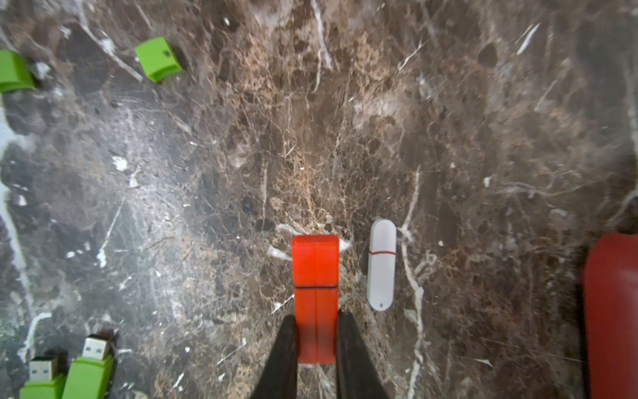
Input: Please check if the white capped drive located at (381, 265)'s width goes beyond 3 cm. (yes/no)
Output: No
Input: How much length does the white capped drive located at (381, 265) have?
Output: It's 6.1 cm long.
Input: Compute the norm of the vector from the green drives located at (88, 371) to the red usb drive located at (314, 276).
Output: Estimated: 16.4 cm.
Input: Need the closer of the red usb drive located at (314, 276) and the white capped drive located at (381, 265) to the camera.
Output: That would be the red usb drive.
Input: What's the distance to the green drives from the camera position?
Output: Approximately 13.5 cm.
